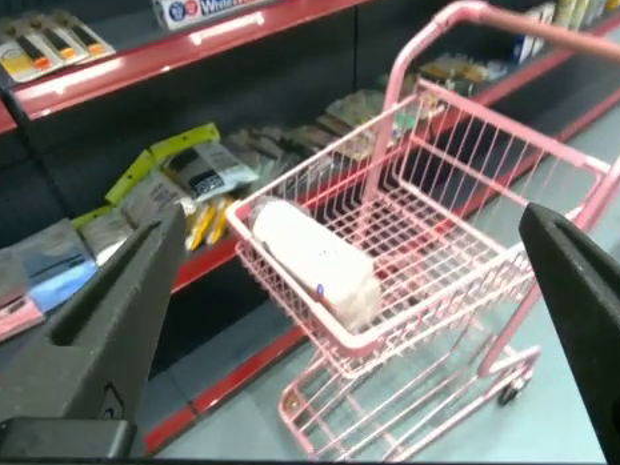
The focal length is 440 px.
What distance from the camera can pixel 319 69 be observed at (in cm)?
122.6

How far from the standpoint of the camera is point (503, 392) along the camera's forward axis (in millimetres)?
1157

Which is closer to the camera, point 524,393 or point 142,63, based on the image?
point 142,63

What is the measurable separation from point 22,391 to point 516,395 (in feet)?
4.313

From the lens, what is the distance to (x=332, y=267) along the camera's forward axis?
532 millimetres

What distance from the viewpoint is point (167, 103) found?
3.287 ft

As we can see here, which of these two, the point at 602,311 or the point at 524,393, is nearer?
the point at 602,311

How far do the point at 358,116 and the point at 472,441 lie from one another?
0.914 m

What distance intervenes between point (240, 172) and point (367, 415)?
0.724 meters

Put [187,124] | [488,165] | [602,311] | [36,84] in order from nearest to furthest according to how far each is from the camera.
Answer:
[602,311] → [36,84] → [187,124] → [488,165]

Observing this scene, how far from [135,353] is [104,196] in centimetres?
103.2

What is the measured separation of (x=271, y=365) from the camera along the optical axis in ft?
4.079

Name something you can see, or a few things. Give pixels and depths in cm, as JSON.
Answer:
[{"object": "cart", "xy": [560, 37], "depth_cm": 66.6}, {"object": "white package", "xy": [312, 261], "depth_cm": 54.7}]

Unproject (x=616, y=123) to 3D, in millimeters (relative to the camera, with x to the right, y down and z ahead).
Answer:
(1594, -569, 2236)

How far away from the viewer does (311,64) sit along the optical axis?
3.939ft

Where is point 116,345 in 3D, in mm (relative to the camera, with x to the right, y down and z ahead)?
(-39, 23, 87)

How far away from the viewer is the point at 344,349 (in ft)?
1.614

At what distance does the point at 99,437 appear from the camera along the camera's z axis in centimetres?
6.4
